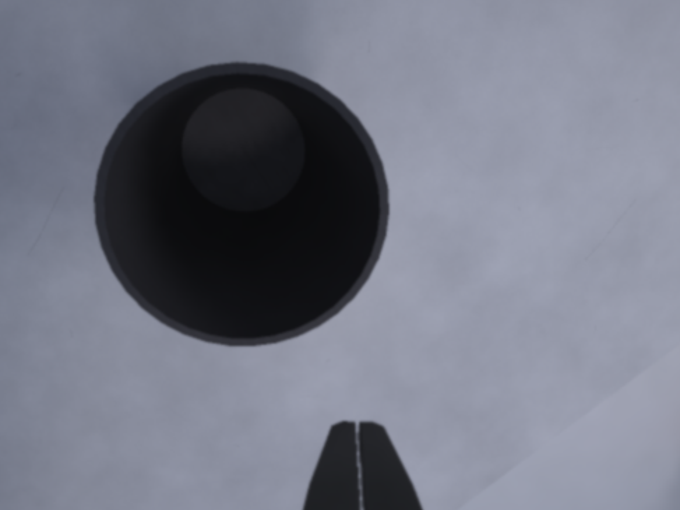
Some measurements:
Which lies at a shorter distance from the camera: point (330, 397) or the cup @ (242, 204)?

cup @ (242, 204)

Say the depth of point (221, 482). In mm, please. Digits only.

360

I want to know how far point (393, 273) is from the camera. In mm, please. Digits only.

329

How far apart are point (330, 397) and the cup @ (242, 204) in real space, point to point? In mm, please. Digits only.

127

